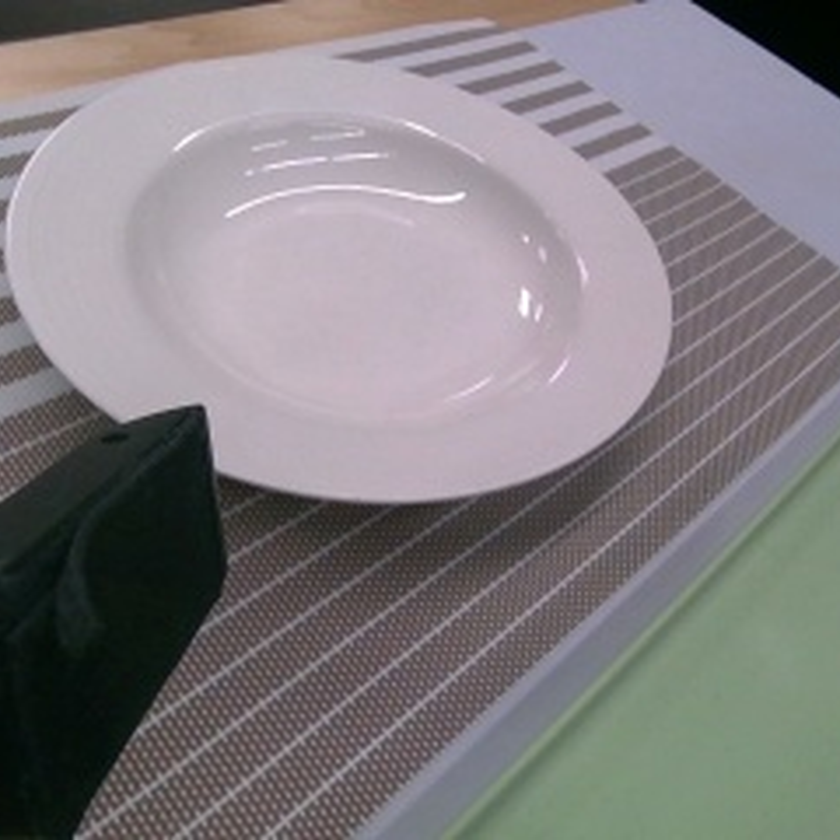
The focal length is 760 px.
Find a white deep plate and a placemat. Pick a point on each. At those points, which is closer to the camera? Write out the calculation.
White deep plate: pixel (320, 253), depth ≈ 28.3 cm
Placemat: pixel (393, 607), depth ≈ 21.3 cm
Compare the depths: 21.3 < 28.3
Answer: placemat
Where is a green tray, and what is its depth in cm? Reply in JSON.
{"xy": [831, 705], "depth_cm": 22.6}
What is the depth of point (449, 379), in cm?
25.8
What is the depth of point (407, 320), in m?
0.274
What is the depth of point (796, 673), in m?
0.229
